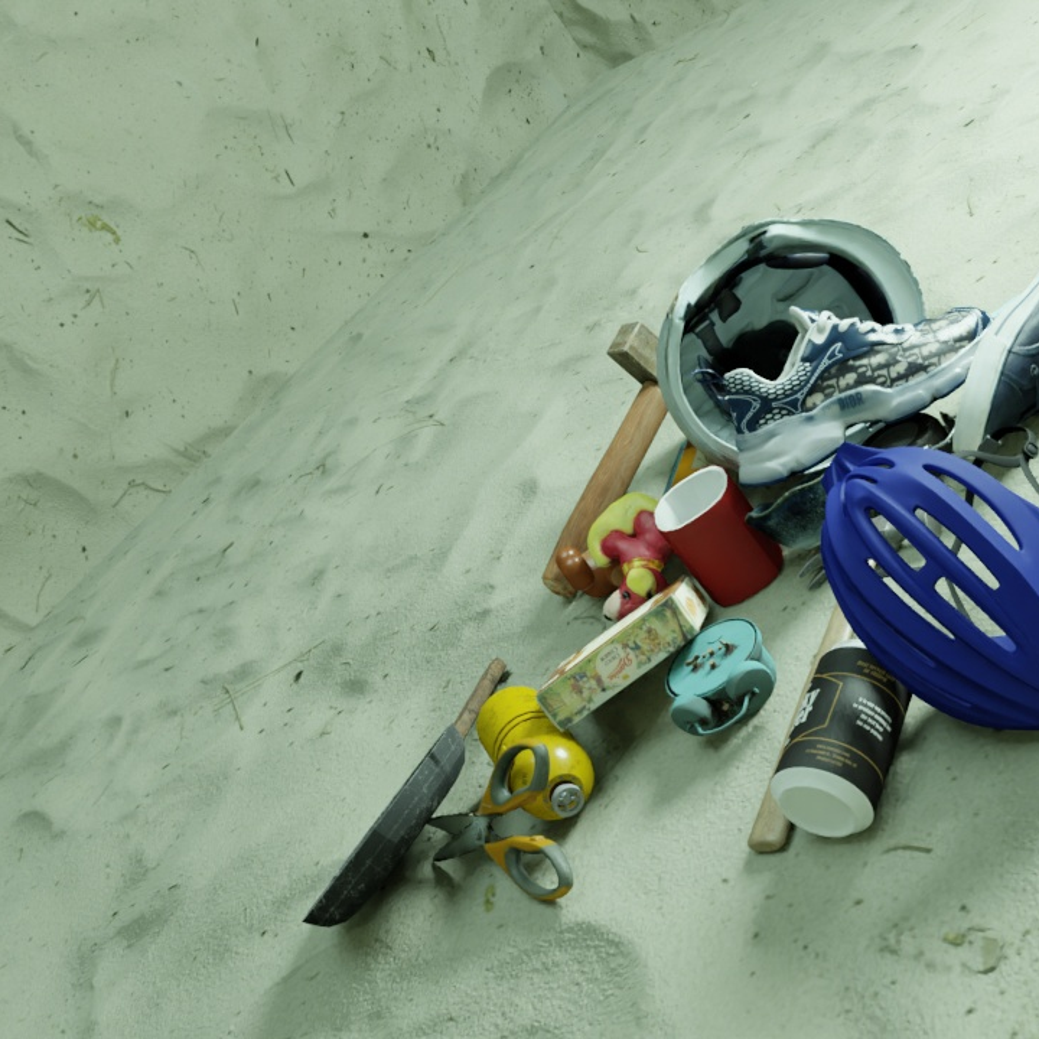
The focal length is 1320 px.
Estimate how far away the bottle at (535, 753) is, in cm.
111.9
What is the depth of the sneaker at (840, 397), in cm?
117.2
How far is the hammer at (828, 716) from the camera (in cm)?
103.1
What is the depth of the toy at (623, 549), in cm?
126.7
